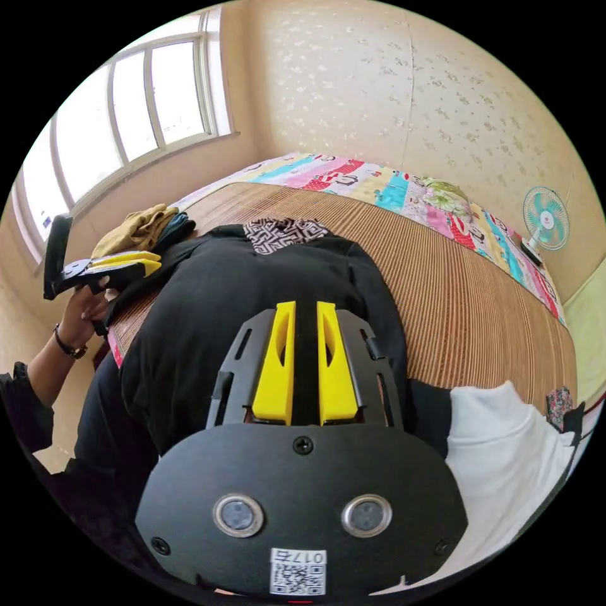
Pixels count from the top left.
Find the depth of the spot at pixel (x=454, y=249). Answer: 41.3 cm
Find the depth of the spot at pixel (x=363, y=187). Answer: 62.7 cm
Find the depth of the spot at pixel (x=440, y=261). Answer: 37.8 cm
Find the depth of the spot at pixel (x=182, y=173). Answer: 86.9 cm
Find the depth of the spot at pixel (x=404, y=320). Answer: 28.9 cm
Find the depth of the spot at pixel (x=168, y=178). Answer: 81.6 cm
